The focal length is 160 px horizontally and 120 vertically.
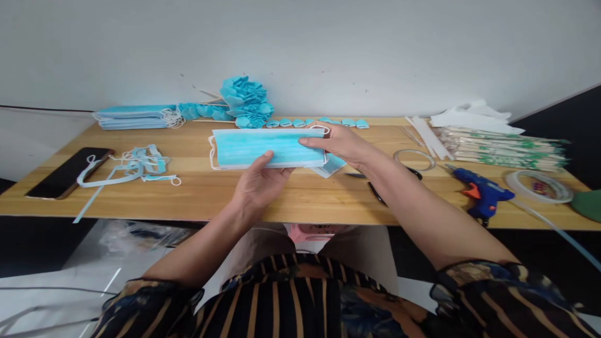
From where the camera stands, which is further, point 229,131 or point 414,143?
point 414,143

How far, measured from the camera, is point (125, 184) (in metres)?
0.329

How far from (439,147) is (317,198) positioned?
350 mm

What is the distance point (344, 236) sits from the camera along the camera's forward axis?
521 millimetres

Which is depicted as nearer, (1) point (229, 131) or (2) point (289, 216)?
(1) point (229, 131)

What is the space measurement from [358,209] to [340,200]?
0.038m

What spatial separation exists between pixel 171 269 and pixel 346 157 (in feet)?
1.041

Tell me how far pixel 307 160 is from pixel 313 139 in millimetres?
49

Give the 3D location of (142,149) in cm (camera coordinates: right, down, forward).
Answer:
(-38.5, -6.3, 38.0)

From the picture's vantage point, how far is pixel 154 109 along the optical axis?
43.6 centimetres

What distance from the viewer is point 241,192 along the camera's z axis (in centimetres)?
24.2

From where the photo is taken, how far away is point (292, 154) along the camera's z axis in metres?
0.273

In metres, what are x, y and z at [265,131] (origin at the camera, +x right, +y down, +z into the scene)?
(-0.056, -0.078, 0.257)

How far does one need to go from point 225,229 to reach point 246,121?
328 mm

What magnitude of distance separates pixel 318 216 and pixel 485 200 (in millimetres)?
305

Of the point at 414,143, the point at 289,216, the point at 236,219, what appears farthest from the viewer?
the point at 414,143

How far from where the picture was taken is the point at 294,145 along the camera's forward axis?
0.880 ft

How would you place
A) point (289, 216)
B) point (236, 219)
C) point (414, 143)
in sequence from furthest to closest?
1. point (414, 143)
2. point (289, 216)
3. point (236, 219)

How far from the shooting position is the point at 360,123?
470 millimetres

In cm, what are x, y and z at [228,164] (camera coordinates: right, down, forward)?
(-11.7, -1.0, 25.8)

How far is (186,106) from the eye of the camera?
443 millimetres

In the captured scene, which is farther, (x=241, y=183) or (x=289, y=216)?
(x=289, y=216)

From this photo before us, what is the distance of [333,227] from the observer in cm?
71.9
